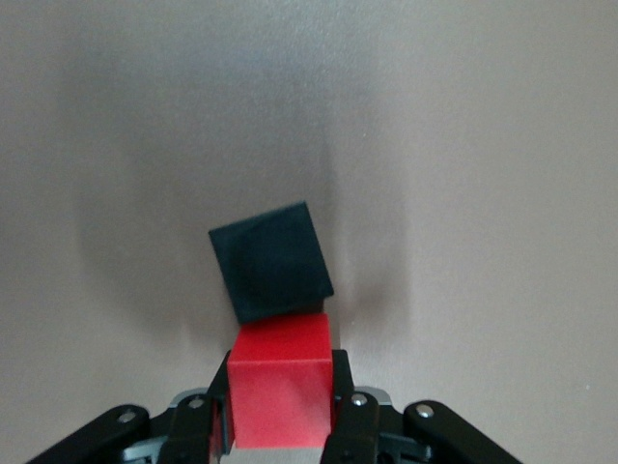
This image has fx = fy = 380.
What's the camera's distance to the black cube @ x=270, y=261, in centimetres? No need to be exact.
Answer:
12 cm
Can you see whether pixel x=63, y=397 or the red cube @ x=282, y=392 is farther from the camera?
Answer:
pixel x=63, y=397
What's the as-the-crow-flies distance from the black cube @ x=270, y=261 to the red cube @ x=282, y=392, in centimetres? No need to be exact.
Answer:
4 cm
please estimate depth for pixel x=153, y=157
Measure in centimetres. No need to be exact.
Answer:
16 cm
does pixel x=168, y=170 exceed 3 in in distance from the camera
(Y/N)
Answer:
Y
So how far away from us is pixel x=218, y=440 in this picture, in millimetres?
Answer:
118 mm
